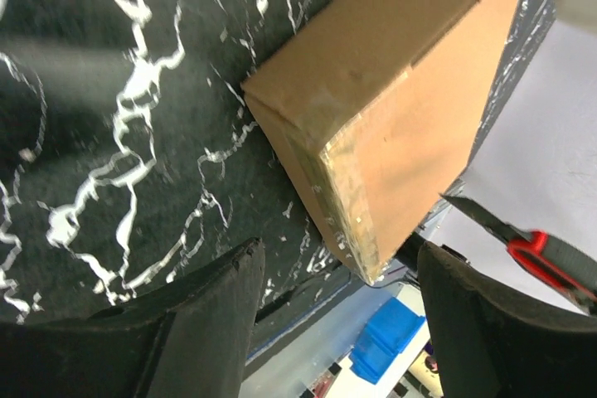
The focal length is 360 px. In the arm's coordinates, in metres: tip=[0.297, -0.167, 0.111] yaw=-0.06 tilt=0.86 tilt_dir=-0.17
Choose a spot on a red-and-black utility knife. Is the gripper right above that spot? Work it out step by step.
Red-and-black utility knife: pixel (548, 257)
Spot straight below the gripper: (205, 139)
Offset right in the image: about 0.078 m
Offset up in the image: about -0.032 m
Image right, in the arm's axes = (cos(yaw), sin(yaw)) = (cos(-0.06), sin(-0.06)) = (0.998, -0.060)
Image up, in the arm's axes = (-sin(yaw), cos(yaw)) = (0.060, 0.998)
Move = offset right * image right + offset up * image up = 0.078 * (0.998, -0.060) + (-0.032) * (0.060, 0.998) = (0.076, -0.037) m
New position = tip + move = (0.297, -0.167) + (0.076, -0.037) = (0.373, -0.204) m
Distance to move = sqrt(0.076^2 + (-0.037)^2) = 0.085 m
Lined up (within 0.02 m)? 0.085 >= 0.02, so no
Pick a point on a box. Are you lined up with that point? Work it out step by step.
Box: pixel (367, 95)
Spot straight below the gripper: (205, 139)
Offset right in the image: about 0.055 m
Offset up in the image: about 0.027 m
Image right, in the arm's axes = (cos(yaw), sin(yaw)) = (cos(-0.06), sin(-0.06)) = (0.998, -0.060)
Image up, in the arm's axes = (-sin(yaw), cos(yaw)) = (0.060, 0.998)
Move = offset right * image right + offset up * image up = 0.055 * (0.998, -0.060) + 0.027 * (0.060, 0.998) = (0.057, 0.024) m
New position = tip + move = (0.297, -0.167) + (0.057, 0.024) = (0.354, -0.143) m
Distance to move = sqrt(0.057^2 + 0.024^2) = 0.062 m
Lined up (within 0.02 m)? 0.062 >= 0.02, so no
